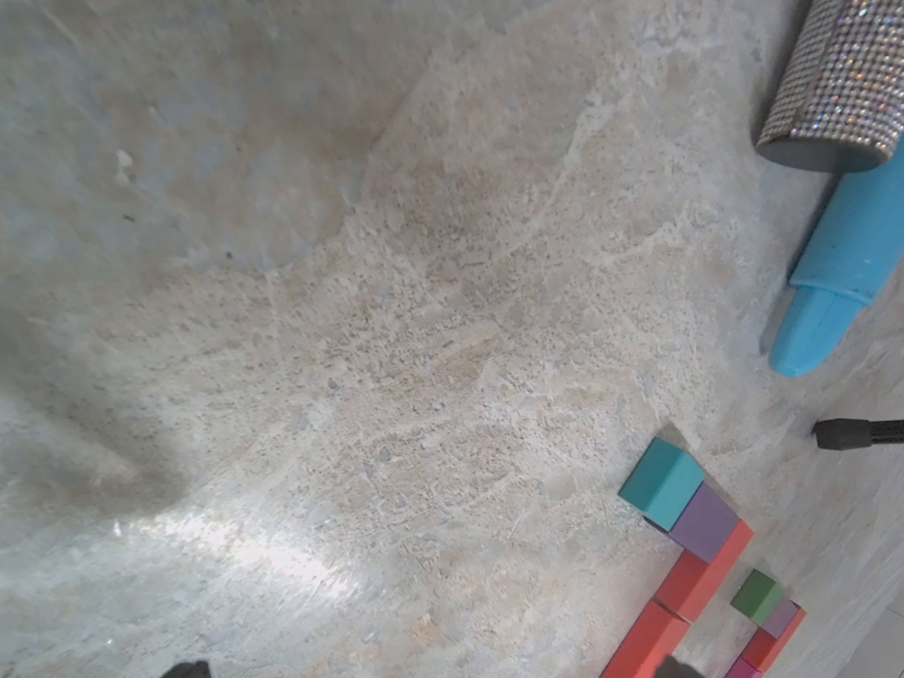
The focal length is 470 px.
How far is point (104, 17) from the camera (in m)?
0.079
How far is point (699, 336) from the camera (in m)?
0.199
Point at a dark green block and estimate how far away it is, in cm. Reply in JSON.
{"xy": [756, 601], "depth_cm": 32.3}
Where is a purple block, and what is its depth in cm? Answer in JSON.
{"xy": [709, 519], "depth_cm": 23.2}
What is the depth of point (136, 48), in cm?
8.2
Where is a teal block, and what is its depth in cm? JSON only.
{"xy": [662, 484], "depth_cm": 19.9}
